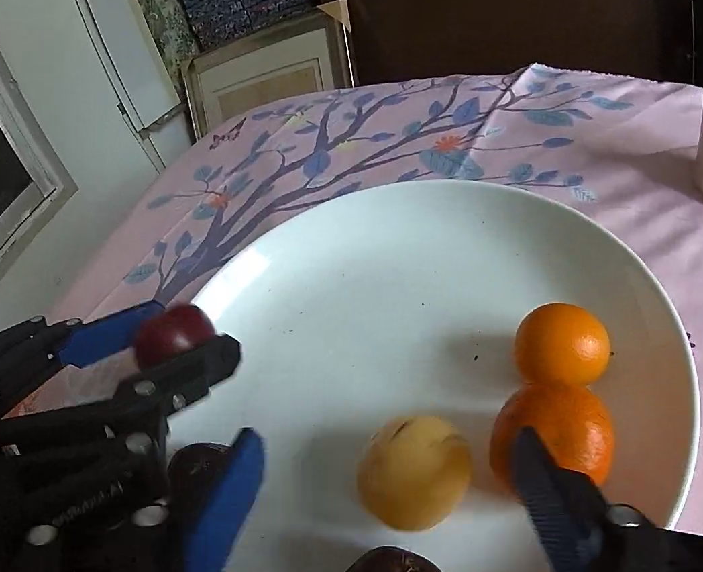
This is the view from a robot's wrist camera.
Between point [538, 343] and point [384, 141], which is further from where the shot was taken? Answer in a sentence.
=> Of the two, point [384, 141] and point [538, 343], the farther is point [384, 141].
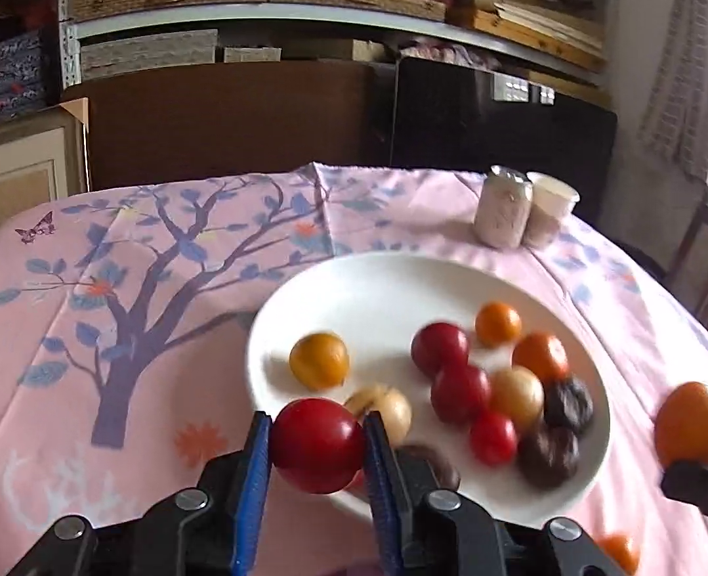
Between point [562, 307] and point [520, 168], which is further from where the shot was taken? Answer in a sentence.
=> Of the two, point [520, 168] and point [562, 307], the farther is point [520, 168].
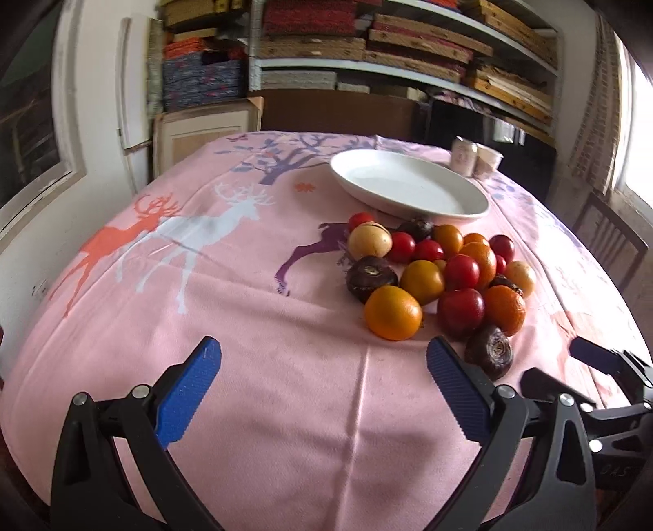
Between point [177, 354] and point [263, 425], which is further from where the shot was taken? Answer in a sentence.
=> Of the two, point [263, 425] and point [177, 354], the farther is point [177, 354].
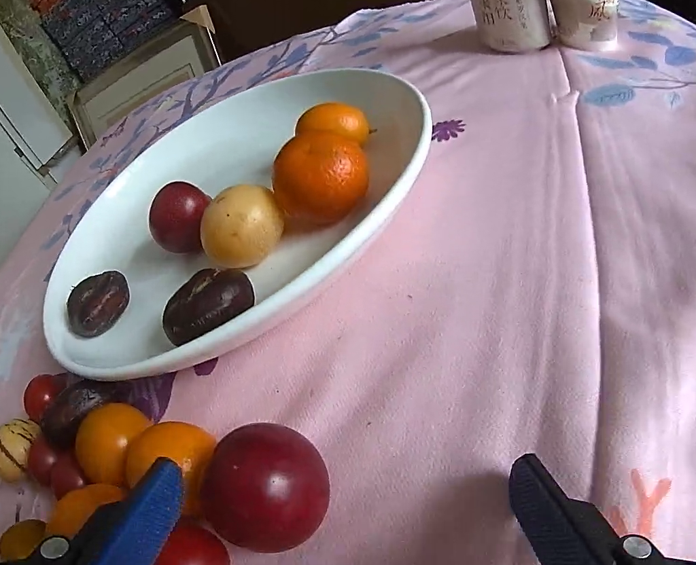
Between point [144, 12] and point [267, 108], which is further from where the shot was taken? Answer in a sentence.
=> Of the two, point [267, 108] and point [144, 12], the farther is point [144, 12].
